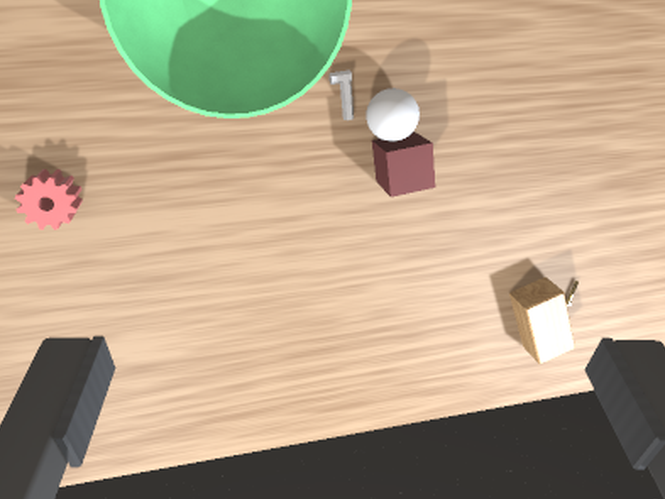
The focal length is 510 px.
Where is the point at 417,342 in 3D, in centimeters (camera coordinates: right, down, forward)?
(8.3, 9.1, 52.9)

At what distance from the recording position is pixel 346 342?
50.8cm

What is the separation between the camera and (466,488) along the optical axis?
75.5cm

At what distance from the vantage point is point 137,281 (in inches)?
16.91

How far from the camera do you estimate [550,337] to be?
20.62 inches

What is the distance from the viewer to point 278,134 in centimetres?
40.0

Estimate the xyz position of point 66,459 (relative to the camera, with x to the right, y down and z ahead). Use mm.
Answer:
(-50, 39, 97)

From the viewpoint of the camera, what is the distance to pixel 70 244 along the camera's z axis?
40.1cm

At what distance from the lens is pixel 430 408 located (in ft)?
1.88

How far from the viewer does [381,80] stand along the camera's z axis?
400mm

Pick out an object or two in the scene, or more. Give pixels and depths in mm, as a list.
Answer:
- cube [403,164]: 396 mm
- gear [43,205]: 369 mm
- hex key [344,92]: 389 mm
- block [542,320]: 511 mm
- ball [393,114]: 374 mm
